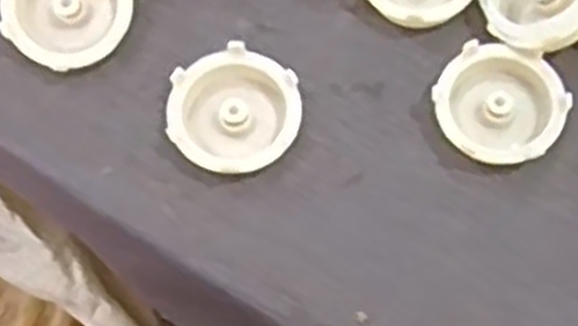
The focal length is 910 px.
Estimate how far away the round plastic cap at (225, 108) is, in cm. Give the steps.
Edge pixels: (165, 108), (302, 108)
Actual size ≈ 6.3 cm
Apparent size = 302 - 165 = 137 px
Depth = focal length * actual size / apparent size = 910 * 6.3 / 137 = 41.8 cm
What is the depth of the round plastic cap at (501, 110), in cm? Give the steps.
Edge pixels: (431, 100), (573, 100)
Actual size ≈ 6.5 cm
Apparent size = 573 - 431 = 142 px
Depth = focal length * actual size / apparent size = 910 * 6.5 / 142 = 41.7 cm
